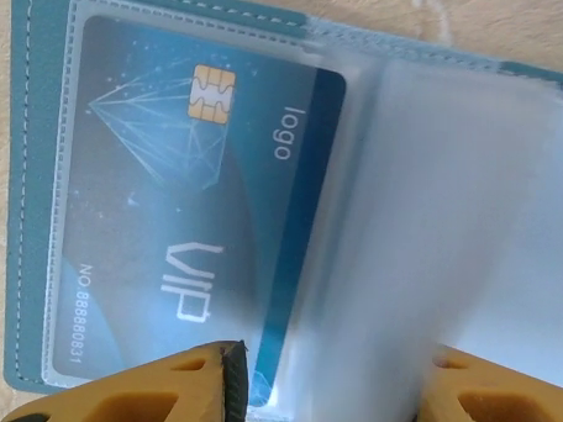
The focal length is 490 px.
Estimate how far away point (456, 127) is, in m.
0.08
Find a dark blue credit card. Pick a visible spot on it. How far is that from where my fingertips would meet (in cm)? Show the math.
Where the fingertips would meet: pixel (319, 362), depth ≈ 9.4 cm
Dark blue credit card: pixel (193, 158), depth ≈ 10.6 cm
Ahead = object depth − fingertip depth = 10.6 − 9.4 = 1.2 cm
Right of the fingertips ≈ -2.7 cm
Down from the fingertips ≈ -4.0 cm
Straight-line distance = √(ahead² + right² + down²) = √(1.2² + (-2.7)² + (-4.0)²) = 5.0 cm
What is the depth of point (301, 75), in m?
0.10
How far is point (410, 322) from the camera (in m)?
0.09
